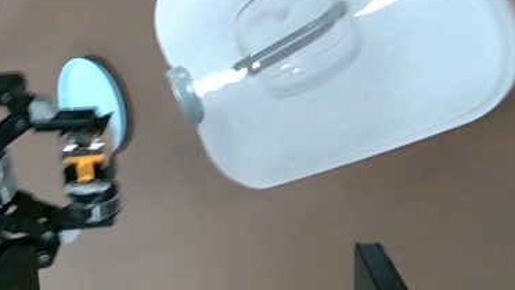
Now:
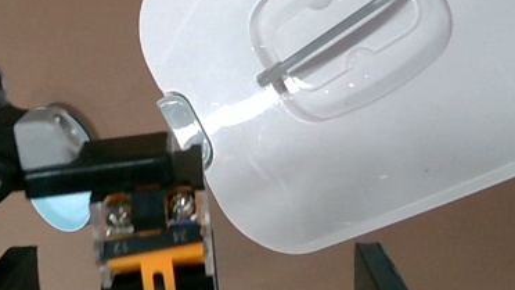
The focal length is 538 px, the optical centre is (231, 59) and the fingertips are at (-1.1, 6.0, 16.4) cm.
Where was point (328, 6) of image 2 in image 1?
[285, 19]
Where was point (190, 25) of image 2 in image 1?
[191, 20]
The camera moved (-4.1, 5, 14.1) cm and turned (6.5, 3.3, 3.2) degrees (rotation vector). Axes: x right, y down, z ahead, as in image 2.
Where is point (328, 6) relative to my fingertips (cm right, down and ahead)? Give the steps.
In image 1: (285, 19)
Lens distortion: small
Without the rotation = (285, 19) rotated by (-6.5, -3.3, -3.2) degrees = (253, 78)
Shift in x = 253 - 328 = -75 px
Pixels from centre = 253 - 231 = 22 px
Depth = (focal length * move right - pixels from centre * move ahead) / shift = (538 * (-4.1) - 22 * 14.1) / (-75) = (-2205.8 - 310.2) / (-75) = -2516 / (-75) = 33.5 cm
Right of the camera = (x - centre x) * depth / focal length = (328 - 231) * 33.5 / 538 = 6.0 cm
Down from the camera = (y - centre y) * depth / focal length = (6 - 59) * 33.5 / 538 = -3.3 cm
From the fingertips = (right, down, depth) - fingertips = (6.0, -3.3, 33.5) - (-1.1, 6.0, 16.4) = (7.1, -9.3, 17.1) cm
Would the fingertips close on that exact spot? no
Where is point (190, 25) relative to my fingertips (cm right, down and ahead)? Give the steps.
In image 1: (191, 20)
Lens distortion: small
Without the rotation = (191, 20) rotated by (-6.5, -3.3, -3.2) degrees = (159, 84)
Shift in y = 84 - 25 = 59 px
Pixels from centre = 84 - 59 = 25 px
Depth = (focal length * move down - pixels from centre * move ahead) / shift = (538 * 5 - 25 * 14.1) / 59 = (2690 - 352.5) / 59 = 2337.5 / 59 = 39.6 cm
Right of the camera = (x - centre x) * depth / focal length = (190 - 231) * 39.6 / 538 = -3.0 cm
Down from the camera = (y - centre y) * depth / focal length = (25 - 59) * 39.6 / 538 = -2.5 cm
From the fingertips = (right, down, depth) - fingertips = (-3.0, -2.5, 39.6) - (-1.1, 6.0, 16.4) = (-1.9, -8.5, 23.2) cm
Would the fingertips close on that exact spot? no
